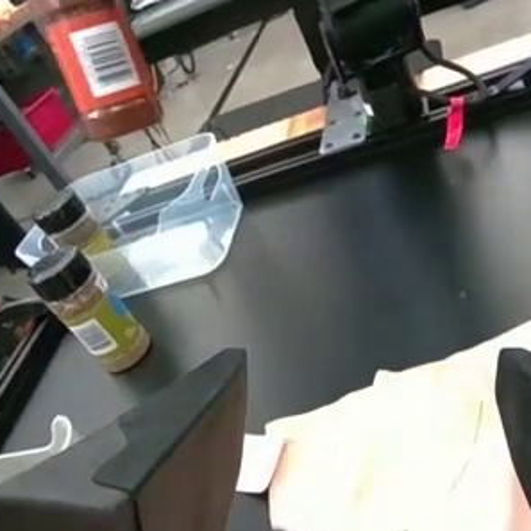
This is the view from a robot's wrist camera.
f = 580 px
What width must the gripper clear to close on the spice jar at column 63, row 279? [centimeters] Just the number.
3.9
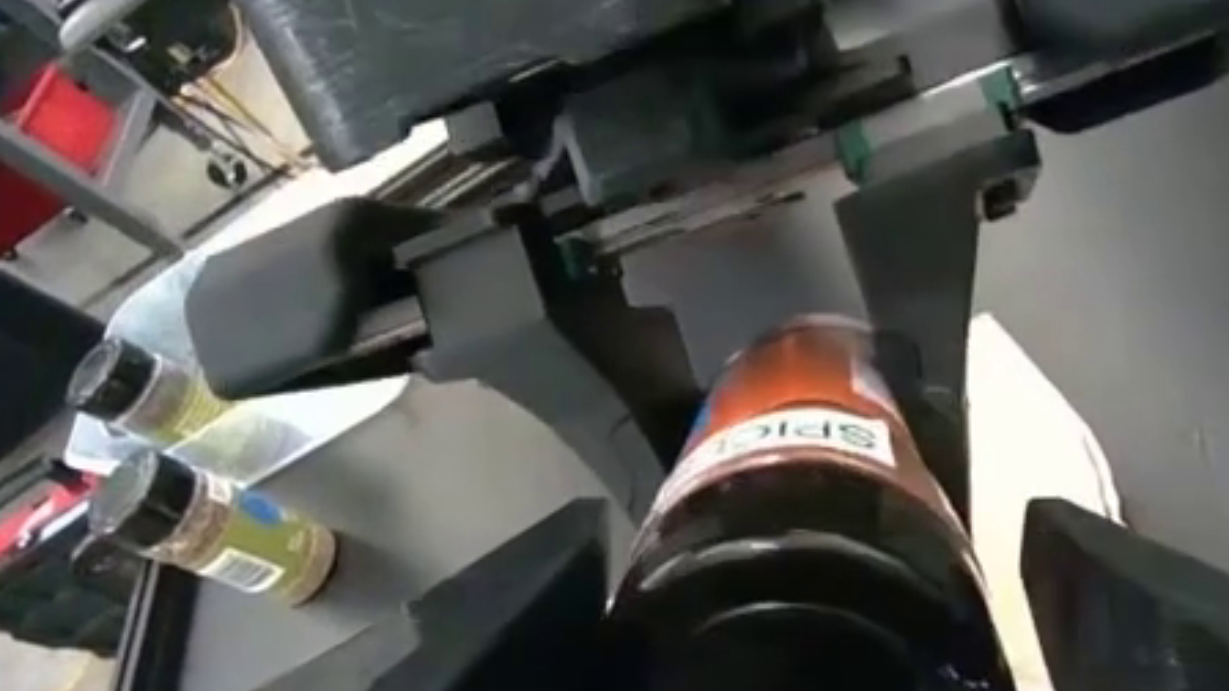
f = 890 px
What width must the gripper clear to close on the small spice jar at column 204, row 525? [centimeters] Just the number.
4.5
